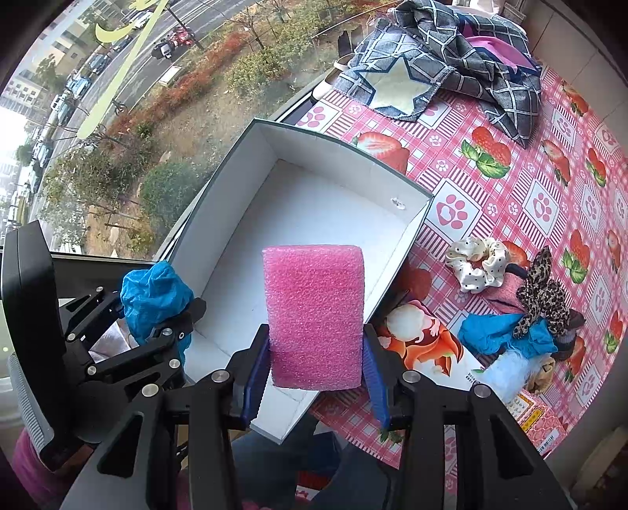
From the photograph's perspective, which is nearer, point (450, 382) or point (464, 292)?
point (450, 382)

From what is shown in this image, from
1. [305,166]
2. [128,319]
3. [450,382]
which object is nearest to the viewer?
[128,319]

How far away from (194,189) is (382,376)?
108.9 centimetres

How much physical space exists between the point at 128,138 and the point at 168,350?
6.293 feet

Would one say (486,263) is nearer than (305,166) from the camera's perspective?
Yes

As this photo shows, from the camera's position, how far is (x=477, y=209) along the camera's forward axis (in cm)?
26.6

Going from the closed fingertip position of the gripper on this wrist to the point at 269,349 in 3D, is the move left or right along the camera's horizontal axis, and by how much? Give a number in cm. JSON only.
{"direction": "left", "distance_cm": 2.3}

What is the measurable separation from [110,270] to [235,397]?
0.75m

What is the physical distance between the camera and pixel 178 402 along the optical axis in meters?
0.06

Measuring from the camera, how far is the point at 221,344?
31.4cm

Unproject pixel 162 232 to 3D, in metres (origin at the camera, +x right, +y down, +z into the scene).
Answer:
(-0.721, -0.164, 0.959)

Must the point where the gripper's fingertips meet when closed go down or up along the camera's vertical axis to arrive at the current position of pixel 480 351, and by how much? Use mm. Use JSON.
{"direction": "down", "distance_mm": 59}

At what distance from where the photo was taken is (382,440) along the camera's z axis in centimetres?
26.8

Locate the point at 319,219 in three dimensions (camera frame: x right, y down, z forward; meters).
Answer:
(0.004, -0.061, 0.300)

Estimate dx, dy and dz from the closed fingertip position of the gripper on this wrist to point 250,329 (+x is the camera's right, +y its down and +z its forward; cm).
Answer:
(-9.0, 4.6, 17.9)

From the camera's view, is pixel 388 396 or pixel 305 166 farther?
pixel 305 166

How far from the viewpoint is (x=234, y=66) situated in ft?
3.24

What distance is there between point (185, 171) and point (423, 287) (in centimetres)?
110.6

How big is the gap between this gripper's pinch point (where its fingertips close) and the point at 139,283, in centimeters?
12.8

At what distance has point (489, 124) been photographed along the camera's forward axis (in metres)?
0.26

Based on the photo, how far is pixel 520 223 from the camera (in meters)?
0.25

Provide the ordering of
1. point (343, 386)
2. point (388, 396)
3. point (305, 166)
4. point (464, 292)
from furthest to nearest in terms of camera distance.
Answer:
point (305, 166), point (464, 292), point (343, 386), point (388, 396)

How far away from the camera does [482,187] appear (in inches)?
10.45

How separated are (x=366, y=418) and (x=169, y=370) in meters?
0.27

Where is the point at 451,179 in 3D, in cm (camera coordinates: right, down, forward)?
(18.2, -11.9, 27.4)

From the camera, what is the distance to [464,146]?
0.27 meters
